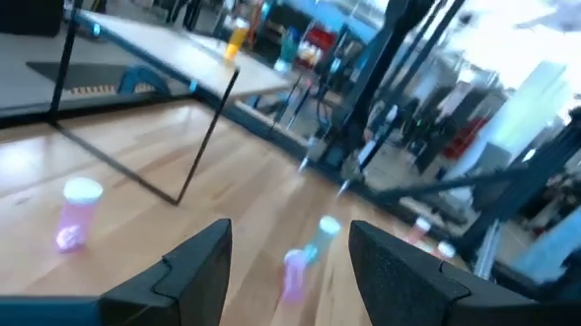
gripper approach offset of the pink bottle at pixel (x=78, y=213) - 13 cm.
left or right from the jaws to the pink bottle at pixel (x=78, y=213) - Left.
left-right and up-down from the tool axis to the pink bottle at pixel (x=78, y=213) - Left: 16 cm / down: 5 cm.
